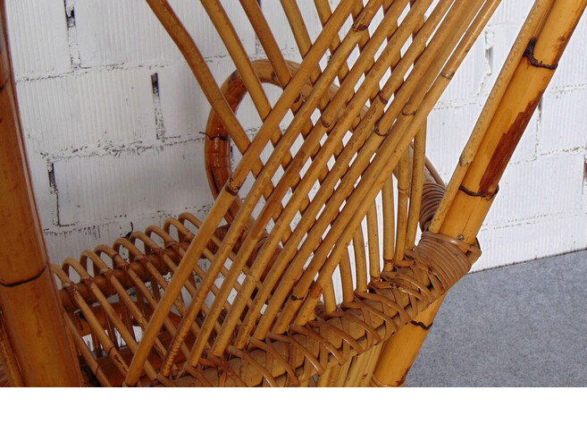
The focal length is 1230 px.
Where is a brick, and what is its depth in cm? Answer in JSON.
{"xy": [142, 29], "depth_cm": 176.8}
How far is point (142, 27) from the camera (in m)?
1.77
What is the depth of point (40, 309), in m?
1.06
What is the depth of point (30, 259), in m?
1.03
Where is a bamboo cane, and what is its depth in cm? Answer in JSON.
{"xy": [535, 74], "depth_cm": 110.6}
